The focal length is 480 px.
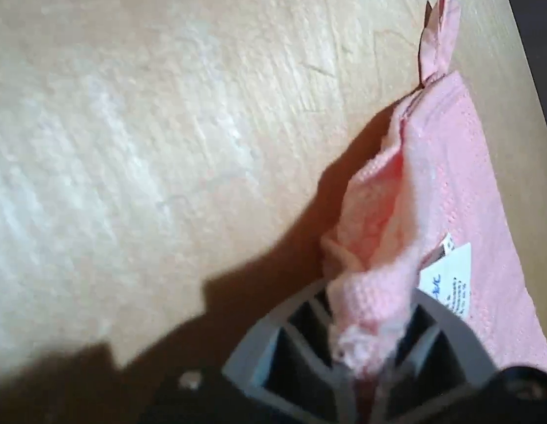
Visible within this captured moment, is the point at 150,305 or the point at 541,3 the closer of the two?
the point at 150,305

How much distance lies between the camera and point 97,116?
9.5 cm

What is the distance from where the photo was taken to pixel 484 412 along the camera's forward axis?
6.8 cm

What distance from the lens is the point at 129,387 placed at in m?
0.09

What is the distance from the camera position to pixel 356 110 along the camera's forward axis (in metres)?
0.15

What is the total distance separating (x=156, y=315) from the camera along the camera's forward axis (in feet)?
0.33

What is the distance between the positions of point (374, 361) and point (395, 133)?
0.278ft

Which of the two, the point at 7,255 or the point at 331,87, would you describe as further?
the point at 331,87

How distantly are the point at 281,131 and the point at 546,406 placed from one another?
8.9 cm

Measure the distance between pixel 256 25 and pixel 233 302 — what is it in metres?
0.07

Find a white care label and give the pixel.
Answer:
[451,277]

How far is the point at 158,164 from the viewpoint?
0.337 ft

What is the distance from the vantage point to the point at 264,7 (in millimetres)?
129

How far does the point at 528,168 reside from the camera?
0.27 metres

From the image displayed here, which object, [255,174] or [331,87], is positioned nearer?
[255,174]

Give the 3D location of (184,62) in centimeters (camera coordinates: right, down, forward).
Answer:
(-2.1, -3.3, 10.9)

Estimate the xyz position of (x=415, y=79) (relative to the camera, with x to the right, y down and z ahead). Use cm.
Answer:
(5.5, -5.2, 18.2)

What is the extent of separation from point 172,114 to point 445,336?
0.243ft
